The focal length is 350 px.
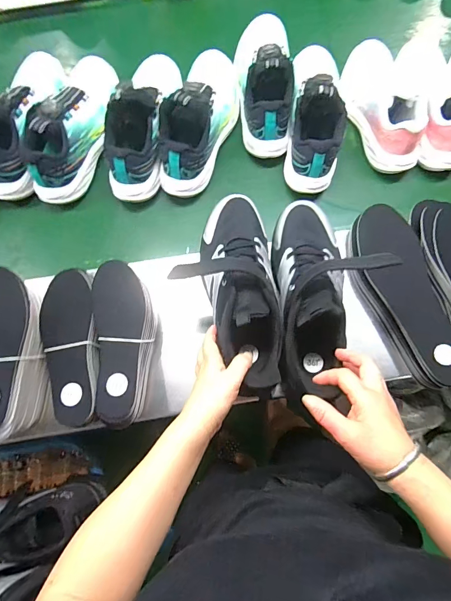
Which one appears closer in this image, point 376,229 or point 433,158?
point 376,229

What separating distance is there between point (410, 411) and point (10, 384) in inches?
37.26

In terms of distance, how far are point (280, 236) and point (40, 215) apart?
0.417m

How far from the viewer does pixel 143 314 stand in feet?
1.603

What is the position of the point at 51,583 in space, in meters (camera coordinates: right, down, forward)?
(-0.145, 0.235, 0.294)

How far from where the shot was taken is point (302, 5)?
692mm

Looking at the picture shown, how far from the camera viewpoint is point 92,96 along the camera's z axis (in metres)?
0.585

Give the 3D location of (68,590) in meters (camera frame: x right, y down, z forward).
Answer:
(-0.126, 0.232, 0.283)

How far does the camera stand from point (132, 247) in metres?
0.601

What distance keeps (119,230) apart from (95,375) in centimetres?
25.8

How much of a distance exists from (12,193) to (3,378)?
1.060 feet

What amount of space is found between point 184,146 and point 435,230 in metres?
0.383

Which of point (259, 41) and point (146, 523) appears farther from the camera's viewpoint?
point (259, 41)

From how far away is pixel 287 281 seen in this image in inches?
18.42

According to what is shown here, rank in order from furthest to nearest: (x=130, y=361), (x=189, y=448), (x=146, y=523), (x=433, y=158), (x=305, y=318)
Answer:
(x=433, y=158), (x=130, y=361), (x=305, y=318), (x=189, y=448), (x=146, y=523)

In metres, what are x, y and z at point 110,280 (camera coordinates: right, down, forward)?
(-0.165, -0.029, 0.502)

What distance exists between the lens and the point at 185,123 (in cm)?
54.8

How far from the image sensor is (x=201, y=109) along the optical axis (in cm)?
51.1

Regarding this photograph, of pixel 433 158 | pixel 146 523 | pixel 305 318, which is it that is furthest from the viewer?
pixel 433 158

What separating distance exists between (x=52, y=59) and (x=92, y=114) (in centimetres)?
13.8

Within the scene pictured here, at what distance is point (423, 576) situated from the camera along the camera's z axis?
0.214 meters

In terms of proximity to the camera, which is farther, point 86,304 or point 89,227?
point 89,227

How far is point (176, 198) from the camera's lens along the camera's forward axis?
0.621m
